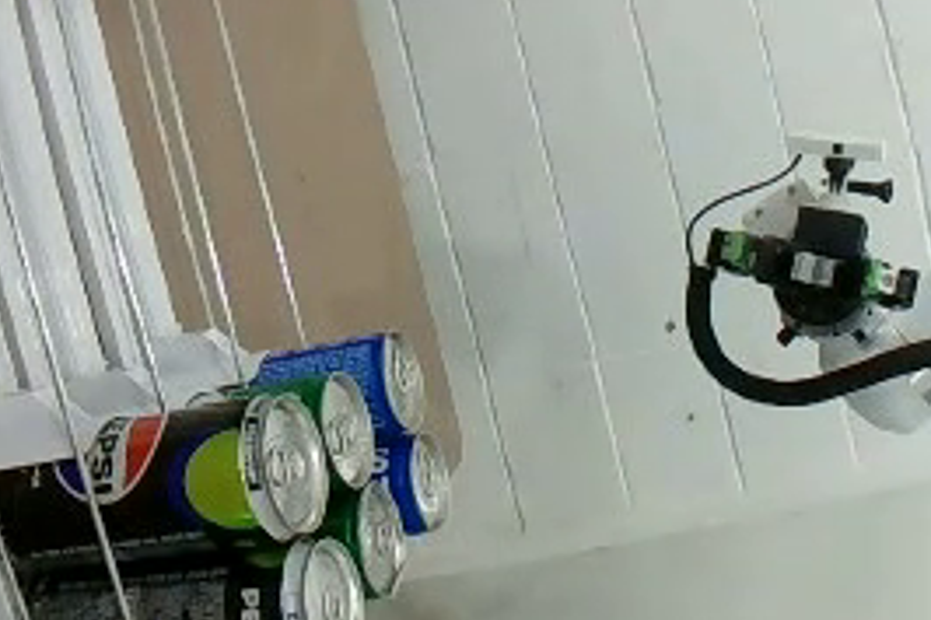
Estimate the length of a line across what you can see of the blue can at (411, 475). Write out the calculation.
Real span ≈ 4.7 cm
Edges: (411, 439), (411, 534)
Span in pixels = 534 − 439 = 95 px
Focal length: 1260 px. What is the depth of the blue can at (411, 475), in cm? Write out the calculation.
Distance from the camera = focal length × real span ÷ span in pixels = 1260 × 4.7 ÷ 95 = 62.3 cm
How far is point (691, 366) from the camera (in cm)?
204.8
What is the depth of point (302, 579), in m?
0.467
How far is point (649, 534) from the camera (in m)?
2.096
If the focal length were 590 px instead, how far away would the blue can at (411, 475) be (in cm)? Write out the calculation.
Distance from the camera = focal length × real span ÷ span in pixels = 590 × 4.7 ÷ 95 = 29.2 cm
